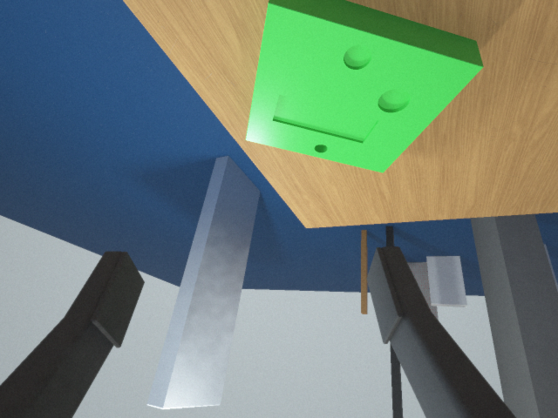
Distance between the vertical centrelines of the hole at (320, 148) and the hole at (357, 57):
0.143 metres
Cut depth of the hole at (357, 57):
0.005 metres
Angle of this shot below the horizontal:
27°
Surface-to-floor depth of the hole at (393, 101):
0.005 metres
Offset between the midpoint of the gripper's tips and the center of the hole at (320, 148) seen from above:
0.236 metres
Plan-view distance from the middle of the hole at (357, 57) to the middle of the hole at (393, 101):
0.071 metres
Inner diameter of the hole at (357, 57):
0.027 metres
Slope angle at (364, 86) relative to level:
0°
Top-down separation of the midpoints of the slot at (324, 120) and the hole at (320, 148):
0.054 metres
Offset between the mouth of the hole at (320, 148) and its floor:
0.013 metres
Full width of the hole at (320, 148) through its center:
0.018 metres
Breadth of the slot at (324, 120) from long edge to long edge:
0.044 metres
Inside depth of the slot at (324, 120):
0.004 metres
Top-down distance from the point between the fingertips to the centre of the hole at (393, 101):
0.176 metres
